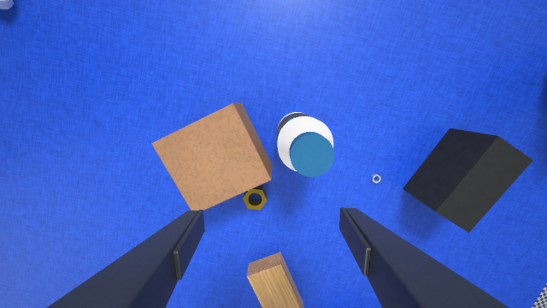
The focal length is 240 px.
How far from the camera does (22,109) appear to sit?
11.10 inches

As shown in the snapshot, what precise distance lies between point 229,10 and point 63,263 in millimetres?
387

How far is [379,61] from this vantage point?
10.55 inches

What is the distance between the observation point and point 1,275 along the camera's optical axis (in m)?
0.331

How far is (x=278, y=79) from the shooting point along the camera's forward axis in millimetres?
273

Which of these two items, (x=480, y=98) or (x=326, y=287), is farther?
(x=326, y=287)

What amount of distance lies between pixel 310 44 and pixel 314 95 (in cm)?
5.4

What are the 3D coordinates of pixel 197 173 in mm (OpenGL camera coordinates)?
(-73, -19, -235)

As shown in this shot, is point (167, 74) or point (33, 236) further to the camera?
point (33, 236)

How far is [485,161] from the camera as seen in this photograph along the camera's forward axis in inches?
8.92

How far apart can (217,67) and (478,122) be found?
1.003 ft

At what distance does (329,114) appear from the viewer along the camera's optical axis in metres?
0.281

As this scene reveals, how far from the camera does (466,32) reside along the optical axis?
0.261 m

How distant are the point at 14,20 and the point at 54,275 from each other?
31.5 cm

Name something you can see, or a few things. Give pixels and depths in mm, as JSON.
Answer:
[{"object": "block", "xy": [273, 283], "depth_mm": 299}, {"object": "nut", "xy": [255, 204], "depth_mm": 297}, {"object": "bottle", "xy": [307, 146], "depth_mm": 164}, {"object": "box", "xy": [215, 157], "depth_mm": 232}]

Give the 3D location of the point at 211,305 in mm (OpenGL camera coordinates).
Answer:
(-87, -212, -339)

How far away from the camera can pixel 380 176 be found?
0.297 m
